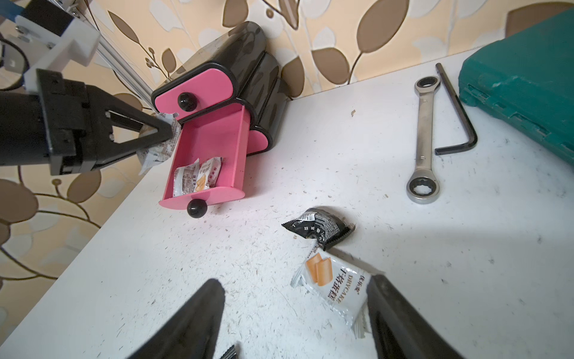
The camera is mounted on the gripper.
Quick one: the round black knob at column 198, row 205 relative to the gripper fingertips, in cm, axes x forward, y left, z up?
23.4, 15.3, 0.7
